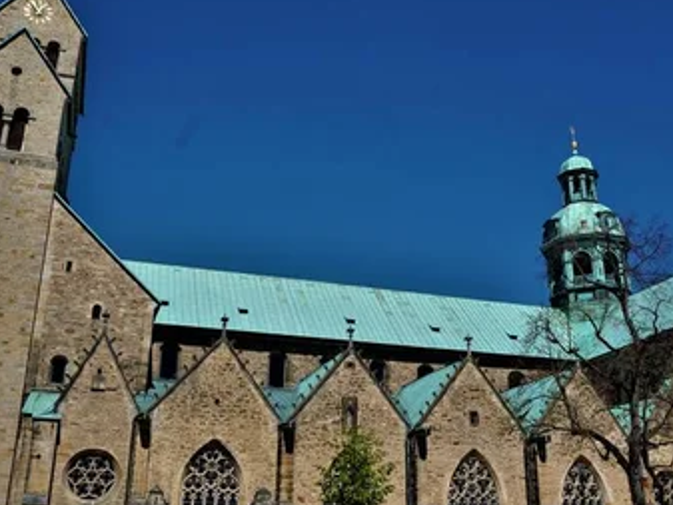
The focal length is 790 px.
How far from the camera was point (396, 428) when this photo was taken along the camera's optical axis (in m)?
32.1

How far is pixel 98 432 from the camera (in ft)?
93.6

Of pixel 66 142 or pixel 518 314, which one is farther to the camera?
pixel 518 314

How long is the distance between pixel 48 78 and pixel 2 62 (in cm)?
204

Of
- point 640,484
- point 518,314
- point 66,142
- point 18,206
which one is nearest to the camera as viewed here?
point 640,484

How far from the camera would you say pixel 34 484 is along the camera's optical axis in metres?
27.0

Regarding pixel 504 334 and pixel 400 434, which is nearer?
pixel 400 434

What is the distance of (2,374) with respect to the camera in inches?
1157

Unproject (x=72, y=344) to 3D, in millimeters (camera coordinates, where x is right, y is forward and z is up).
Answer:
(-10412, 31086, -3626)

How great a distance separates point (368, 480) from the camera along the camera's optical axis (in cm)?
2487

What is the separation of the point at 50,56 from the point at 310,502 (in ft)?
78.6

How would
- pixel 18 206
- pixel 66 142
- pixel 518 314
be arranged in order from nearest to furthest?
pixel 18 206 < pixel 66 142 < pixel 518 314

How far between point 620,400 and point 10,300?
94.2 ft

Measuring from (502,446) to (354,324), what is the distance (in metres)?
9.99

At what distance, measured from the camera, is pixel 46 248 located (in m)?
32.1

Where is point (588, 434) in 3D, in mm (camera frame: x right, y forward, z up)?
(9090, 28530, -6567)

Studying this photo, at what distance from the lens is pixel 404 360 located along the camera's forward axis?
39397 mm

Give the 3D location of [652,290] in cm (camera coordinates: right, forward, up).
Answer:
(1805, 4506, -217)

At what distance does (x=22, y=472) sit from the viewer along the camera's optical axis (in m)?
27.7

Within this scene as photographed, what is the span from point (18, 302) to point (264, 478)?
11.7m

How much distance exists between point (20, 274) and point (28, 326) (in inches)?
85.6

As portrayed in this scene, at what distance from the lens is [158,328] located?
1388 inches
